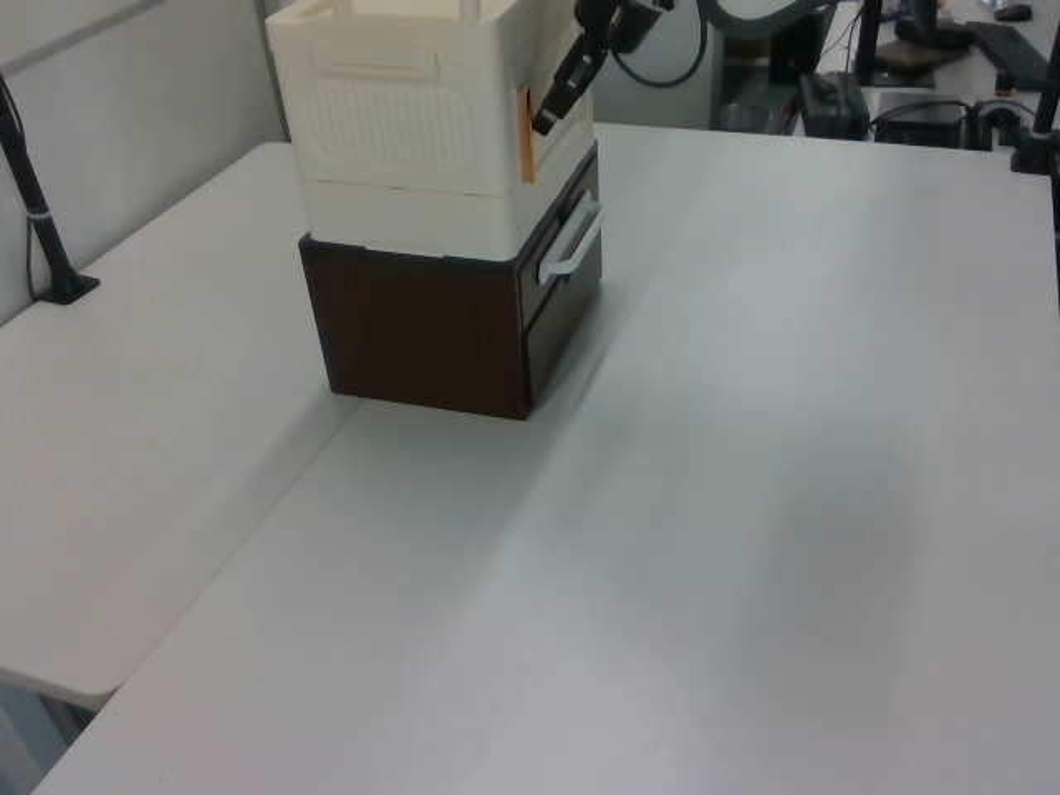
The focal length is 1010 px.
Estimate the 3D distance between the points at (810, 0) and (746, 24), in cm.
5.3
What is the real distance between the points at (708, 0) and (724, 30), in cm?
3.2
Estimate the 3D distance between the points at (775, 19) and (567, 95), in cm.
24.2
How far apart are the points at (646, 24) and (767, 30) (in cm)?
16.3
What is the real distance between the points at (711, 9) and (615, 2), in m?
0.139
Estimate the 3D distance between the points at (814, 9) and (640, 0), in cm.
18.0
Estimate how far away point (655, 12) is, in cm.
98.1
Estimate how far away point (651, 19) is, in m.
0.967
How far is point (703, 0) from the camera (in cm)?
84.4
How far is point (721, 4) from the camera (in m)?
0.828
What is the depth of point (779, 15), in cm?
82.4
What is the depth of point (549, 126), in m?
1.075
